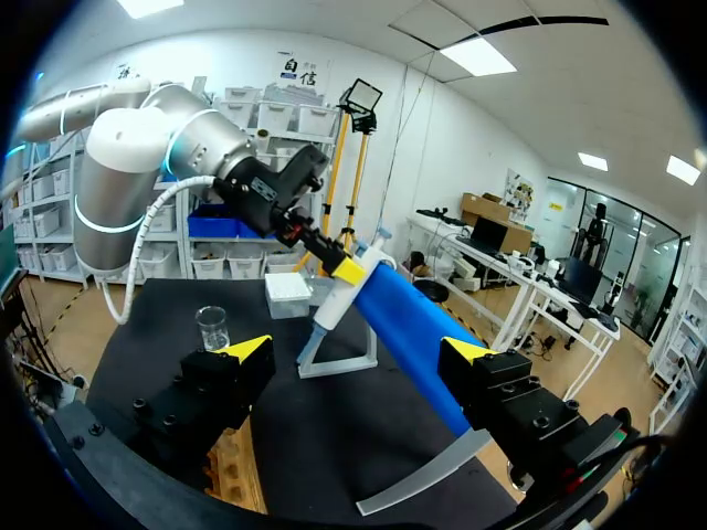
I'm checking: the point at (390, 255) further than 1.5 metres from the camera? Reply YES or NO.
YES

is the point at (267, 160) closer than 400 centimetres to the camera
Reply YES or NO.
YES

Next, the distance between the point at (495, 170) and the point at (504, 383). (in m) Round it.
About 4.10 metres

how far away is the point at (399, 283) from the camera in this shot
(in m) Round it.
About 0.25 metres

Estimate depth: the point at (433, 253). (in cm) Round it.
About 314 centimetres

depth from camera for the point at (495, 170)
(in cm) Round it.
About 318 centimetres

